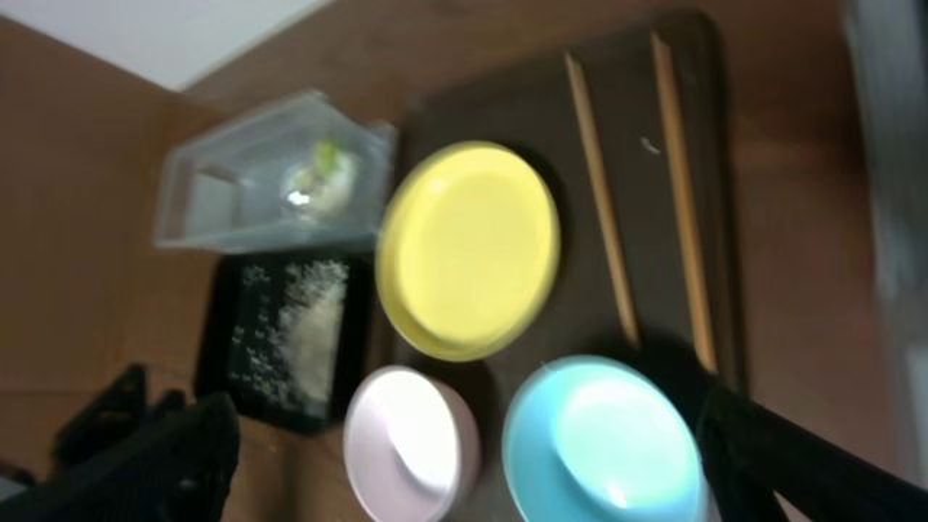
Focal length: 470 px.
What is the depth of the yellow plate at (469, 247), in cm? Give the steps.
True size: about 18.7 cm
Edges: (443, 359), (493, 144)
Size in pixels = sqrt((493 - 443)^2 + (359 - 144)^2) = 221 px
Distance = focal length * true size / size in pixels = 470 * 18.7 / 221 = 39.8 cm
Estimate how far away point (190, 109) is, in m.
0.876
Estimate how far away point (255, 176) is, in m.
0.649
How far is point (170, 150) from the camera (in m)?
0.898
